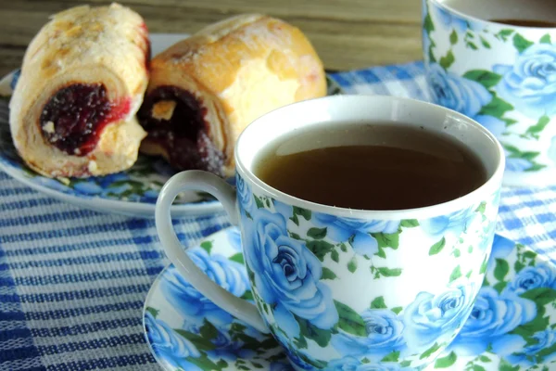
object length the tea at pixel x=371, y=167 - 7.9cm
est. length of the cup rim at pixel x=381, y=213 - 8.2cm
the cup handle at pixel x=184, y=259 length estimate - 6.2cm
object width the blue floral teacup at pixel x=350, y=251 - 8.8cm
